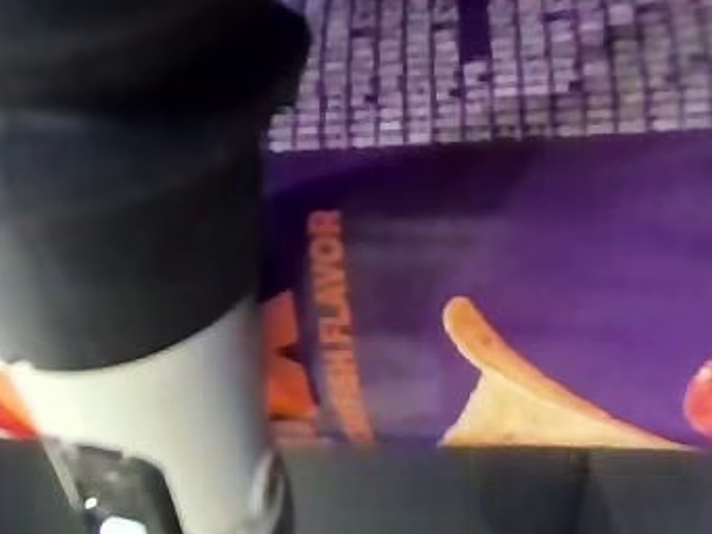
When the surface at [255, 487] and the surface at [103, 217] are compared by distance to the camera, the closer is the surface at [103, 217].
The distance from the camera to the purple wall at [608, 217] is 0.071 m.
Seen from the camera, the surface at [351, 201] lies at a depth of 0.072 m.
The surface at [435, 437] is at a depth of 0.086 m.
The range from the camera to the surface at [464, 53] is 0.073 m.
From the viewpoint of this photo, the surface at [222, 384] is 0.070 m away.
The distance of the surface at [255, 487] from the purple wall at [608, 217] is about 0.053 m.
